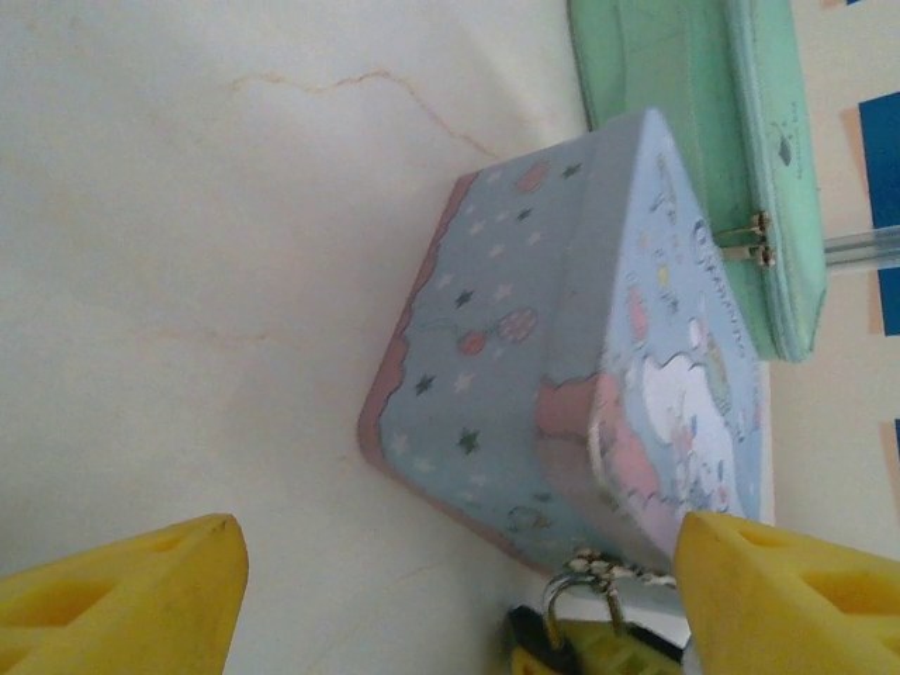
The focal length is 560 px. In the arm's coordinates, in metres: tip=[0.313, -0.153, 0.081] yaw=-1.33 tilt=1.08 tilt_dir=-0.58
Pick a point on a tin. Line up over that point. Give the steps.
Tin: pixel (535, 352)
Spot straight below the gripper: (238, 516)
Error right in the picture ≈ 0.043 m
Error up in the picture ≈ 0.039 m
Picture right, in the arm's axes = (cos(yaw), sin(yaw)) = (cos(-1.33), sin(-1.33)) = (0.238, -0.971)
Picture up, in the arm's axes = (-sin(yaw), cos(yaw)) = (0.971, 0.238)
Move = error right * picture right + error up * picture up = 0.043 * (0.238, -0.971) + 0.039 * (0.971, 0.238) = (0.048, -0.032) m
Goal = tip + move = (0.313, -0.153) + (0.048, -0.032) = (0.361, -0.185) m
Length of the move = sqrt(0.048^2 + (-0.032)^2) = 0.058 m
Lined up to begin with (within 0.02 m)? 0.058 >= 0.02, so no
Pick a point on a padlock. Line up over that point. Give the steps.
Padlock: pixel (561, 627)
Spot straight below the gripper: (238, 516)
Error right in the picture ≈ 0.121 m
Error up in the picture ≈ -0.050 m
Picture right, in the arm's axes = (cos(yaw), sin(yaw)) = (cos(-1.33), sin(-1.33)) = (0.238, -0.971)
Picture up, in the arm's axes = (-sin(yaw), cos(yaw)) = (0.971, 0.238)
Move = error right * picture right + error up * picture up = 0.121 * (0.238, -0.971) + (-0.050) * (0.971, 0.238) = (-0.020, -0.129) m
Goal = tip + move = (0.313, -0.153) + (-0.020, -0.129) = (0.293, -0.282) m
Length of the move = sqrt((-0.020)^2 + (-0.129)^2) = 0.131 m
Lined up to begin with (within 0.02 m)? 0.131 >= 0.02, so no
